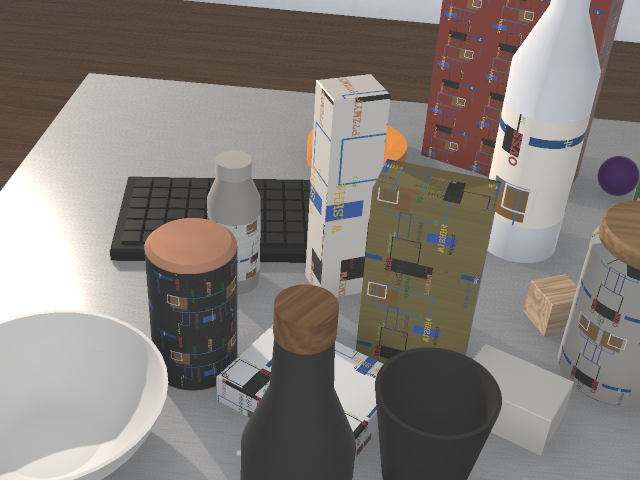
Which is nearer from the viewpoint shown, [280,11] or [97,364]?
[97,364]

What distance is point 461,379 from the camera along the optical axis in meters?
0.595

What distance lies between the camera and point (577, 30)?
70.9cm

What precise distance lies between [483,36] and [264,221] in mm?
293

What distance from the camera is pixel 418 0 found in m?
3.537

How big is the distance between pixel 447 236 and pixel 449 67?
35.1 cm

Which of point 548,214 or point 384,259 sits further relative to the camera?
point 548,214

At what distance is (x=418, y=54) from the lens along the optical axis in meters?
3.312

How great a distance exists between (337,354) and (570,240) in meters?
0.317

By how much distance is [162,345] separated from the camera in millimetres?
641

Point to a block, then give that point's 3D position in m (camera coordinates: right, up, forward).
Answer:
(550, 303), at (0.193, -0.053, 0.721)

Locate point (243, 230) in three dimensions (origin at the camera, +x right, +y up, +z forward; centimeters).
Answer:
(-6.4, 0.8, 72.5)

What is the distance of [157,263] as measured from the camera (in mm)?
599

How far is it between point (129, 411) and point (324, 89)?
282mm

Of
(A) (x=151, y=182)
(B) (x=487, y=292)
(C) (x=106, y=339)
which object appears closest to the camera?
(C) (x=106, y=339)

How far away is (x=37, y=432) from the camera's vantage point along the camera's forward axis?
0.618 meters

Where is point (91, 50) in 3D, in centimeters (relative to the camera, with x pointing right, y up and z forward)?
(-84.2, 69.8, 318.0)

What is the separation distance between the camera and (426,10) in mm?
3557
